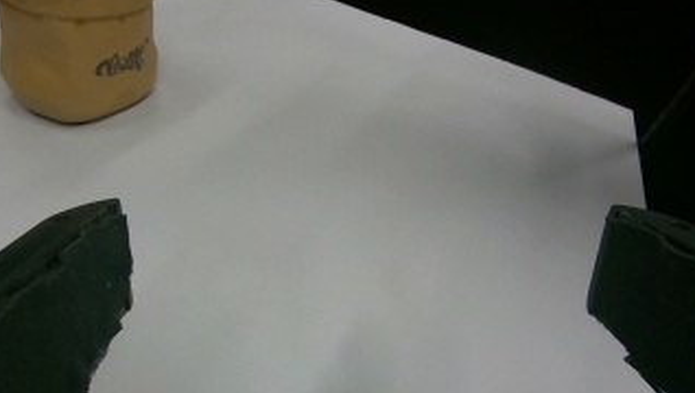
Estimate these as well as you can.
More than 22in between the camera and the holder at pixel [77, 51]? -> Nope
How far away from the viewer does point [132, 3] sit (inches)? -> Approximately 9.6in
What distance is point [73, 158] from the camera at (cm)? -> Approximately 23.6cm
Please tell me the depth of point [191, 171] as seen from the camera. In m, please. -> Approximately 0.250m
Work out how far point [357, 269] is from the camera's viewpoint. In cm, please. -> Approximately 22.6cm
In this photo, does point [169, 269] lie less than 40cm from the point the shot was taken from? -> Yep
